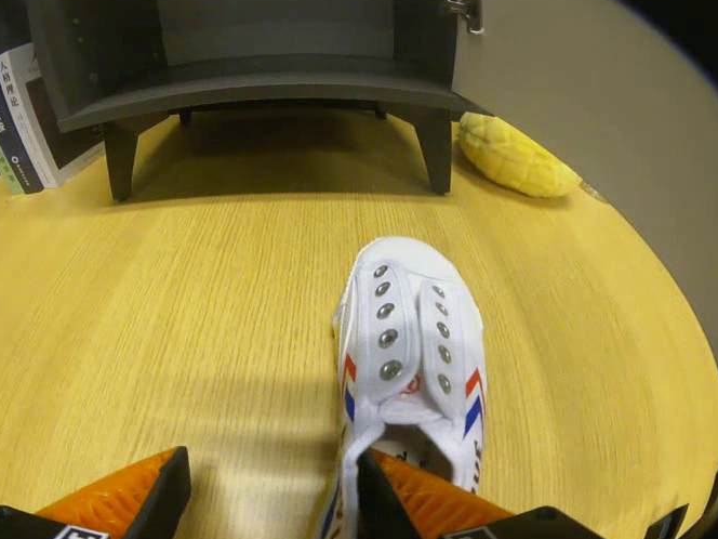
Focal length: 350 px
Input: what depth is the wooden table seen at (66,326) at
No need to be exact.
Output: The wooden table seen at (66,326) sits about 19 centimetres away.
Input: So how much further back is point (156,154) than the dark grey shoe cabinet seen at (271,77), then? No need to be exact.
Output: Point (156,154) is farther by 14 centimetres.
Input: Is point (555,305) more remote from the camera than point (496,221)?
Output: No
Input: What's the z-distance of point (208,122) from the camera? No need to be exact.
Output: It's about 48 centimetres away.
